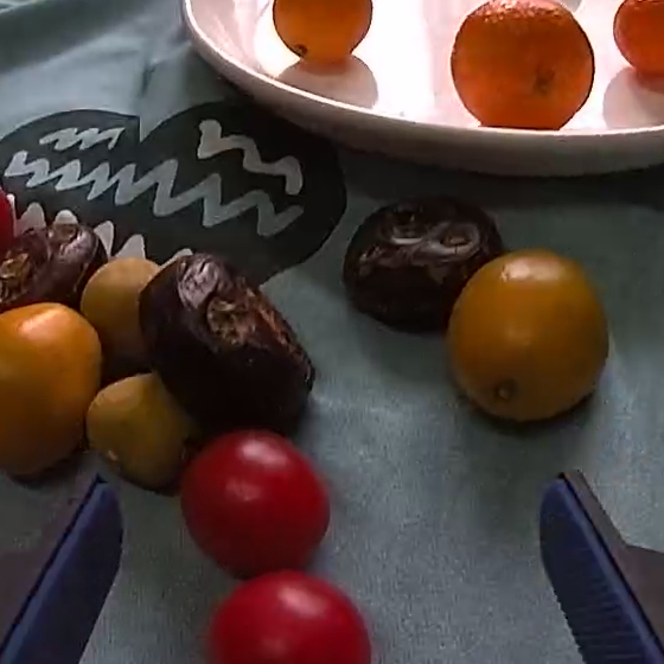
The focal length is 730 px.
Query: Would pushing the red fruit located at (288, 650) to the right, as seen from the camera, move it toward the yellow fruit located at (525, 323)?
Result: yes
Query: Scanning the image from left to right, is the red fruit located at (288, 650) passed before the orange-yellow fruit located at (519, 56)?
Result: yes
Query: With fake shallow focus locked on the nearest part of the scene, which of the red fruit located at (288, 650) or the orange-yellow fruit located at (519, 56) would look softer?
Result: the orange-yellow fruit
